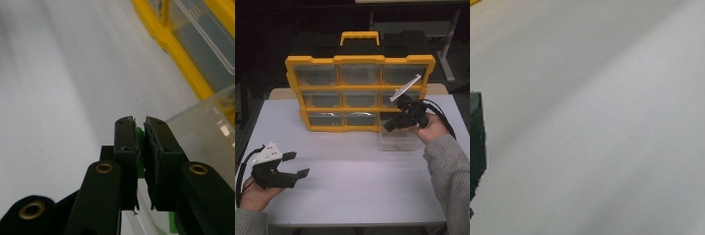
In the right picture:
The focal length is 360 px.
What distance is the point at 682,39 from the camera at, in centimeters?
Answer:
roughly 27.0 centimeters
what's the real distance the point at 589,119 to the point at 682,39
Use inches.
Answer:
roughly 4.0 inches
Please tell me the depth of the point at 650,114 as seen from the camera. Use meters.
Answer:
roughly 0.231 meters
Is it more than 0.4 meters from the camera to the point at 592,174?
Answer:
no
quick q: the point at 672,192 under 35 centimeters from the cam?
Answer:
yes
